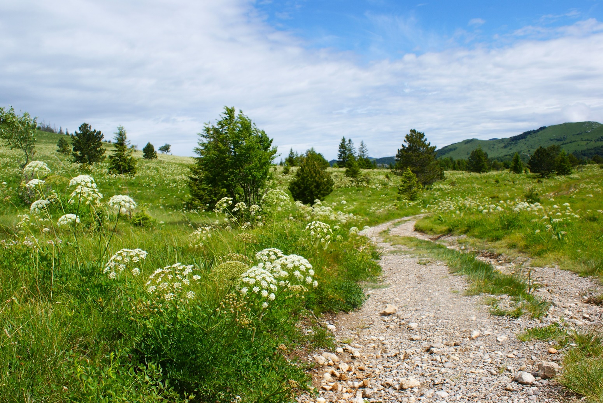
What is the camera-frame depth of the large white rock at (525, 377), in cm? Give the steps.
Opposite edges: (515, 375), (534, 381)
Physical size parallel to the image plane ≈ 20.3 cm
Size in the image = √((534 − 515)² + (381 − 375)²) = 20 px
Focal length ≈ 320 px
Depth = focal length × physical size ÷ size in the image = 320 × 20.3 ÷ 20 = 324.8 cm
